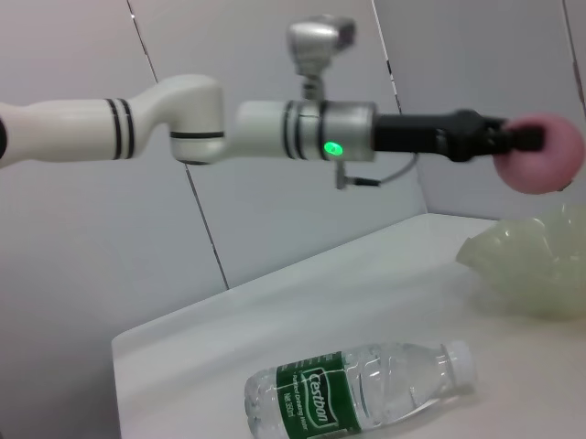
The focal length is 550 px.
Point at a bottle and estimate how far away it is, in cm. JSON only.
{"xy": [359, 389], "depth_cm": 43.2}
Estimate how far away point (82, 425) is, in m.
0.93
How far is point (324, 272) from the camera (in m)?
0.88
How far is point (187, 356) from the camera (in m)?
0.71
